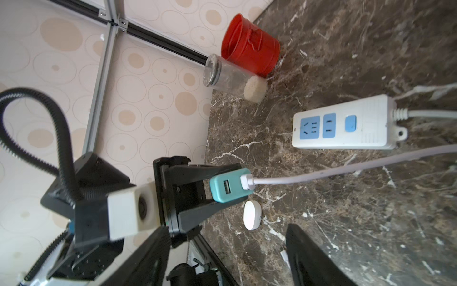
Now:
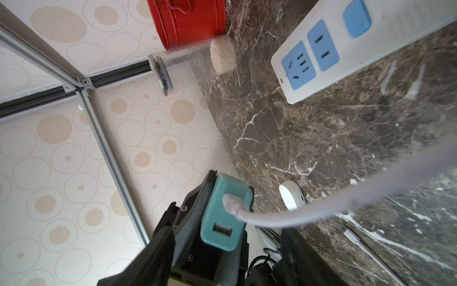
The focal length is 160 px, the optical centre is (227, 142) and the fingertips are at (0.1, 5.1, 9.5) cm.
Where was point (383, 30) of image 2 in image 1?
[358, 136]
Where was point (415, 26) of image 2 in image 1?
[370, 141]
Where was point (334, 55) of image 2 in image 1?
[333, 133]
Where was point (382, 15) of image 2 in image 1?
[361, 129]
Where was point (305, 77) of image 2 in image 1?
[311, 135]
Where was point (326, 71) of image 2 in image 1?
[324, 138]
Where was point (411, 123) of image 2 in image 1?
[350, 188]
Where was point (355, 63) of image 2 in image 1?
[341, 143]
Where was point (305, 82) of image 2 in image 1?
[309, 138]
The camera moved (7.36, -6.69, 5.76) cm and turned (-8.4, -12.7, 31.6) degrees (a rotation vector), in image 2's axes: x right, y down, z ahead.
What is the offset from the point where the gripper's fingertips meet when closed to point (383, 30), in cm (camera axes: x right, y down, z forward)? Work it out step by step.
Same point in image 1: (358, 136)
Lens distortion: small, but non-square pixels can throw off triangulation
Estimated depth ≈ 9.6 cm
Right of the camera ≈ 9.4 cm
Down from the camera ≈ -6.3 cm
Offset = (right, down, depth) − fingertips = (9.4, -6.3, 9.6) − (0.1, 5.1, 9.5) = (9.3, -11.4, 0.1) cm
Between the fingers? no
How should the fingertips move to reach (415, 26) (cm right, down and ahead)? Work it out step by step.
Same point in image 1: (370, 141)
Lens distortion: small, but non-square pixels can throw off triangulation
Estimated depth ≈ 8.5 cm
Right of the camera ≈ 10.0 cm
Down from the camera ≈ -5.8 cm
Offset = (right, down, depth) − fingertips = (10.0, -5.8, 8.5) − (0.1, 5.1, 9.5) = (9.9, -10.9, -1.0) cm
Between the fingers? no
